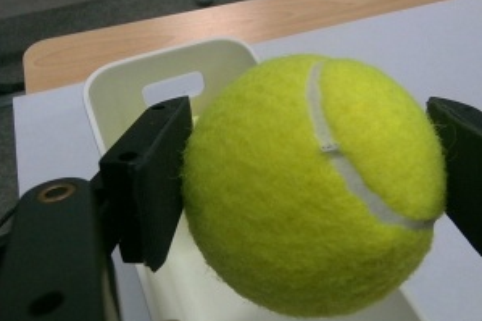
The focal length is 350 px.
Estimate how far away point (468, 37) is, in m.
0.393
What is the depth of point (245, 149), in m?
0.078
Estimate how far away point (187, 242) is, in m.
0.242
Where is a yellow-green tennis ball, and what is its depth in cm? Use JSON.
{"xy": [315, 168], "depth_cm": 7.2}
